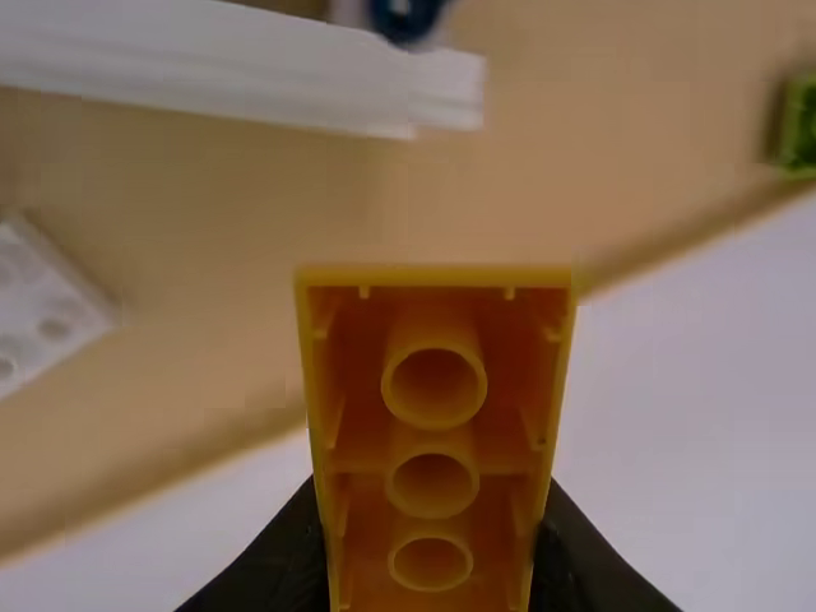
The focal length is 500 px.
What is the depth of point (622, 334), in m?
0.201
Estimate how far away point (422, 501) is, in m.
0.079
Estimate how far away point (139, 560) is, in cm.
16.8
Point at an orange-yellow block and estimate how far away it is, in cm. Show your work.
Position in the image: (435, 366)
Edges: (311, 439), (555, 439)
Size in pixels = 555 - 311 = 244 px
True size: about 3.5 cm
Depth = focal length * true size / size in pixels = 500 * 3.5 / 244 = 7.2 cm
